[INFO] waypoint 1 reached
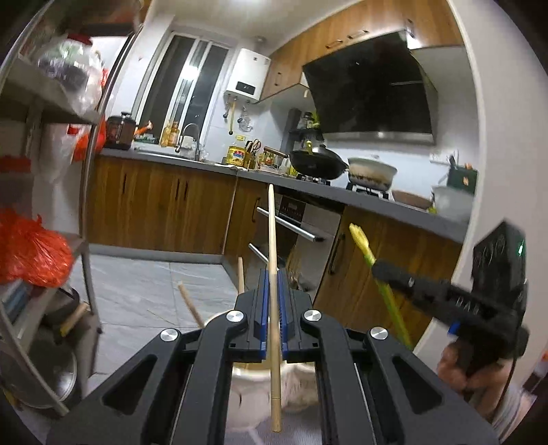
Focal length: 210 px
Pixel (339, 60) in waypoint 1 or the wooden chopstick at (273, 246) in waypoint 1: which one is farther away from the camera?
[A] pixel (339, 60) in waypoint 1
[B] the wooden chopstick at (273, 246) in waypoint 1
[A] pixel (339, 60) in waypoint 1
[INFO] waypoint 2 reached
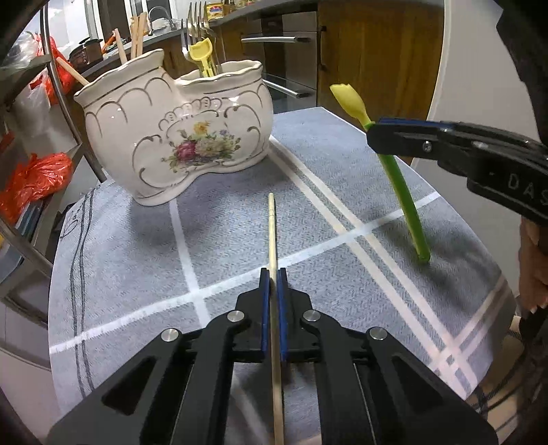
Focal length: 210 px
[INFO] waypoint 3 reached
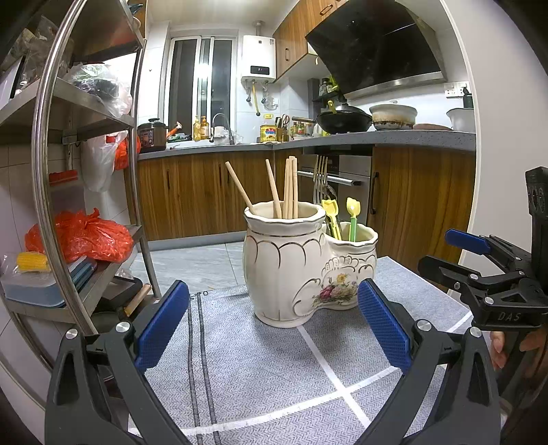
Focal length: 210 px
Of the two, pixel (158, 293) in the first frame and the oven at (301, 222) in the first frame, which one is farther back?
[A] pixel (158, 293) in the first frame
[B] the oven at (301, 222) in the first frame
[A] pixel (158, 293) in the first frame
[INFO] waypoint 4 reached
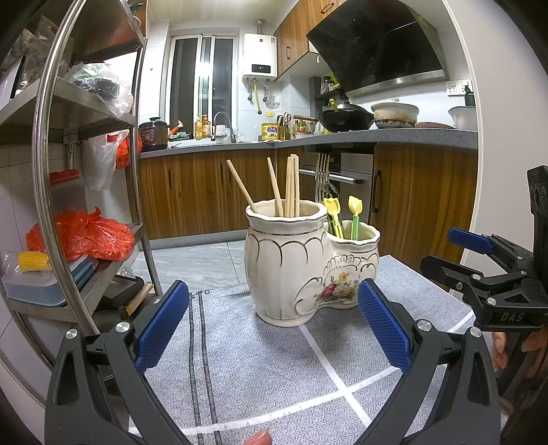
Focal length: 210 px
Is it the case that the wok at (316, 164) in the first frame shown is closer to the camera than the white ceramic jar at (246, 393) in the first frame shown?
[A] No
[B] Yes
[A] No
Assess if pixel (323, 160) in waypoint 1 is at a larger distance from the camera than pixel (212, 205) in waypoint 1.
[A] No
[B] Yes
[A] No
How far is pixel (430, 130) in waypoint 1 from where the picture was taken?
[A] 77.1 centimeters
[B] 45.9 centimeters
[A] 77.1 centimeters
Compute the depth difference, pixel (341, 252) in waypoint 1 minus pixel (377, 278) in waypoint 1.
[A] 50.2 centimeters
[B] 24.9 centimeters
[A] 50.2 centimeters
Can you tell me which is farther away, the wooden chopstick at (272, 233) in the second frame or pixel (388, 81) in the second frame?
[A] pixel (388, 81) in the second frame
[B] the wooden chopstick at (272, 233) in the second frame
[A] pixel (388, 81) in the second frame
